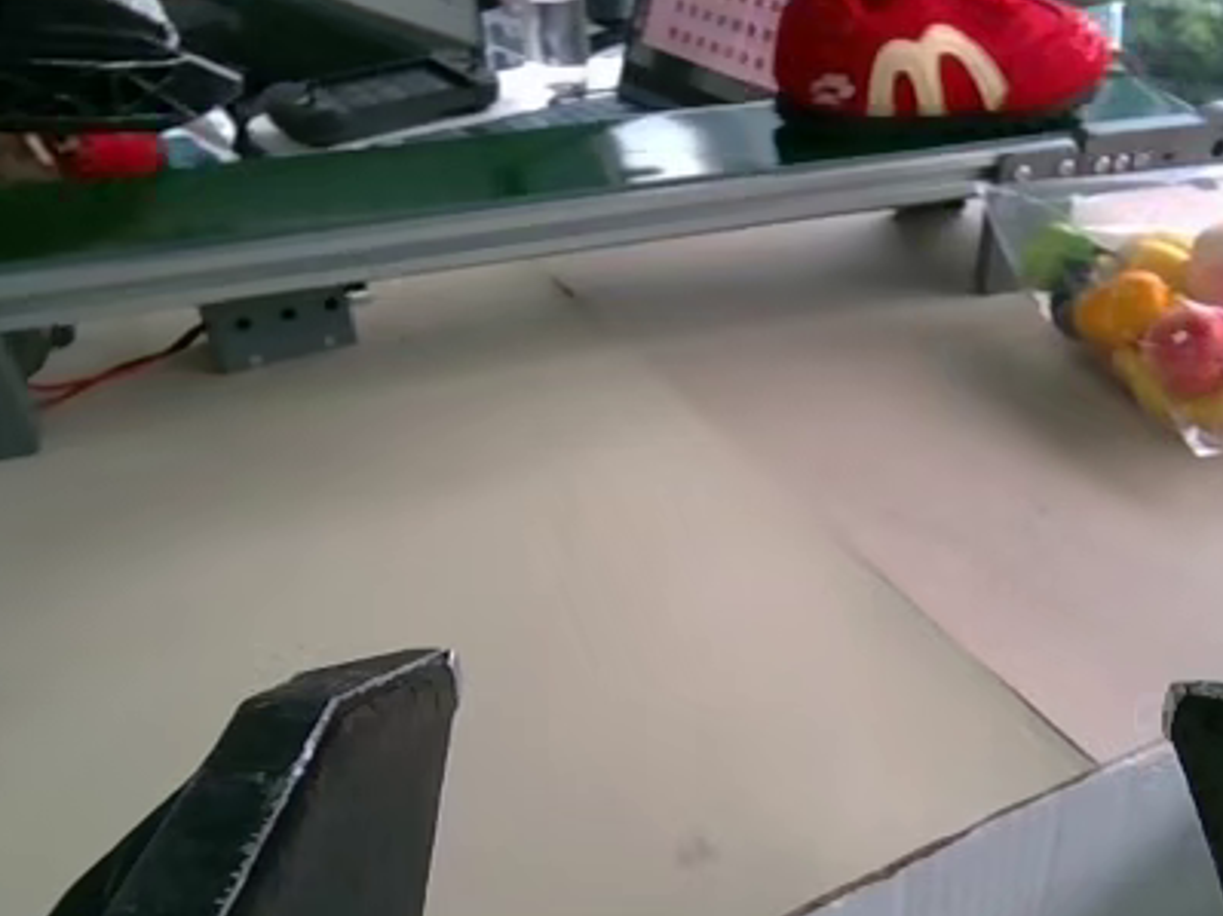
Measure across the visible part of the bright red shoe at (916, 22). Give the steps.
Actual size ≈ 14.7 cm
Opposite edges: (784, 16), (1102, 32)
Size in the image = sqrt((1102 - 784)^2 + (32 - 16)^2) = 318 px
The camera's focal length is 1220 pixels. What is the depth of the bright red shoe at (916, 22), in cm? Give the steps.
Depth = focal length * actual size / size in the image = 1220 * 14.7 / 318 = 56.4 cm
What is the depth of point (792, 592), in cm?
40.5
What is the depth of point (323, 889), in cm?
7.1
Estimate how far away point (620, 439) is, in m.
0.485
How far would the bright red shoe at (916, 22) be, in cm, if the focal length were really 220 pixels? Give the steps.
Depth = focal length * actual size / size in the image = 220 * 14.7 / 318 = 10.2 cm
